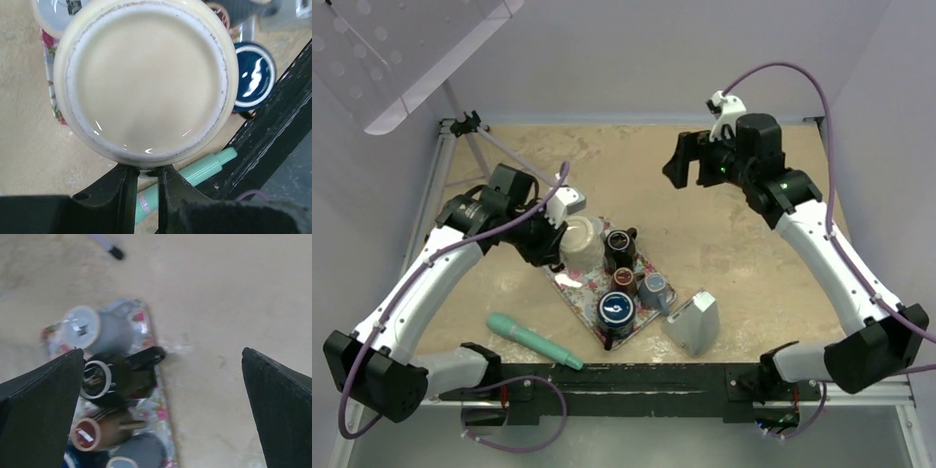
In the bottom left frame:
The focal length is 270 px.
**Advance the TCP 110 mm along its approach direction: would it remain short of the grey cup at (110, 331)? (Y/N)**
Y

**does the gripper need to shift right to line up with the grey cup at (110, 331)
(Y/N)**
N

